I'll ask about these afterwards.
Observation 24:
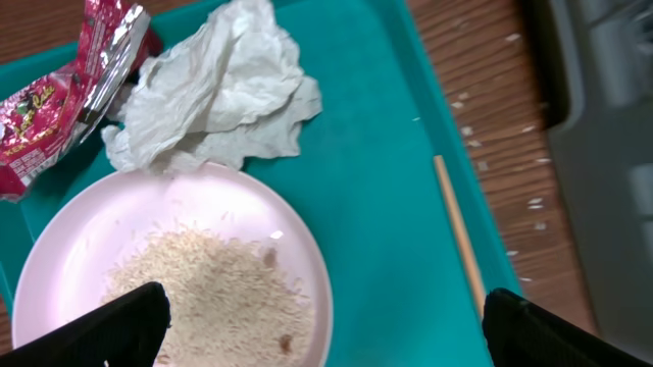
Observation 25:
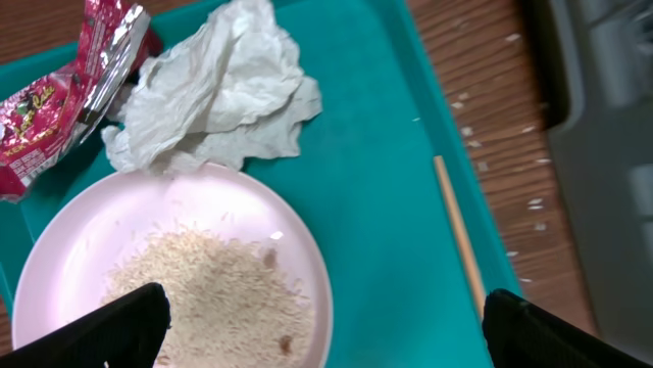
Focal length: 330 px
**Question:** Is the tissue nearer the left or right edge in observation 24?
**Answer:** left

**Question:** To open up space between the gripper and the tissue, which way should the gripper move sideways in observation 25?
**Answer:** right

